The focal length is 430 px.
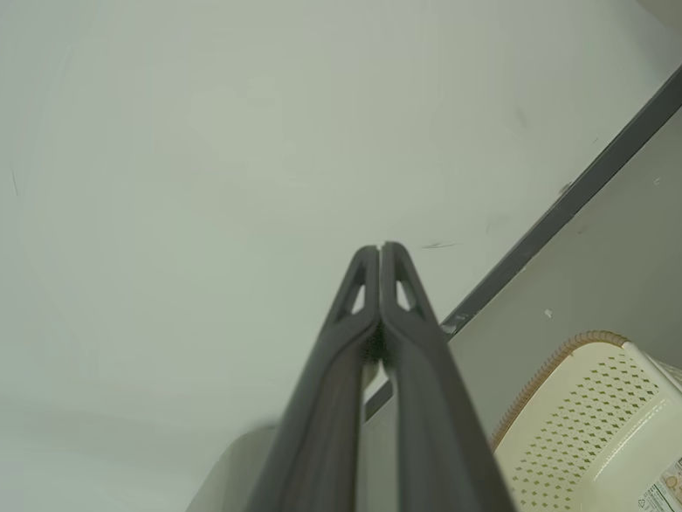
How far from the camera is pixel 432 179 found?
629 mm

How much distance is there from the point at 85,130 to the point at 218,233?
0.770 feet

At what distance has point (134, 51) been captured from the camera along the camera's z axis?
489mm

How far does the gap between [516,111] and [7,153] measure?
0.681 metres

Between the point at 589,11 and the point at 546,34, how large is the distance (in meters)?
0.049

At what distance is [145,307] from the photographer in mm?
728

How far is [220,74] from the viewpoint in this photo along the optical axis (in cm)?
51.0

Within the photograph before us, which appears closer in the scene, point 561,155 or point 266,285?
point 561,155

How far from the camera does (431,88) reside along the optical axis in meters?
0.520

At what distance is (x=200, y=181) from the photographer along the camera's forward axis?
0.627 m

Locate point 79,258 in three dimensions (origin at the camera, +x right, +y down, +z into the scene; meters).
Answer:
(-0.390, 0.003, 0.653)

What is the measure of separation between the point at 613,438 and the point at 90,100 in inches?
29.29

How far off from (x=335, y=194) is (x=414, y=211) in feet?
0.426

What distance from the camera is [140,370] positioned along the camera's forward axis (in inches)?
31.35

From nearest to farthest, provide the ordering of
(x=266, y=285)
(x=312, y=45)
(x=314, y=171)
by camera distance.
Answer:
(x=312, y=45), (x=314, y=171), (x=266, y=285)

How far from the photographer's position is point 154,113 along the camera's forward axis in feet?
1.799

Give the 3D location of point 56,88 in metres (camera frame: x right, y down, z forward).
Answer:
(-0.348, -0.205, 0.522)

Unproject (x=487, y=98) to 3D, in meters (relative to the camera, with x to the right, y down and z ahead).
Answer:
(0.188, -0.201, 0.529)

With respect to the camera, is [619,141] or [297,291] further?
[297,291]

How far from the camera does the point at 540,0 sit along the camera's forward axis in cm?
44.0

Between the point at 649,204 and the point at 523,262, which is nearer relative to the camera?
the point at 649,204

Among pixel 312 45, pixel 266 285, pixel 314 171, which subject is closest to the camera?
pixel 312 45

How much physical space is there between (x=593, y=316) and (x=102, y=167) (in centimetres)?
70.2
